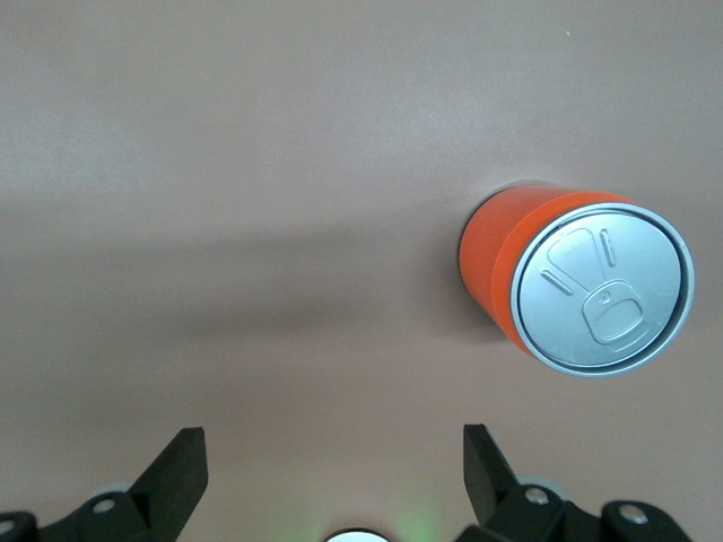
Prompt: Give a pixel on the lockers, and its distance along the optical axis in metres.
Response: I don't see the lockers anywhere in the frame.

Prompt: Depth reading at point [189, 197]? Use a full sentence.
Response: Seen from the camera, point [189, 197] lies at a depth of 0.58 metres.

Prompt: Please tell me the depth of point [418, 320] as seen from the camera. Use a full sentence.
Response: The z-distance from the camera to point [418, 320] is 0.62 metres.

Prompt: At which pixel can you see the big orange can, and how far away, in metres?
Response: [576, 288], 0.39 metres

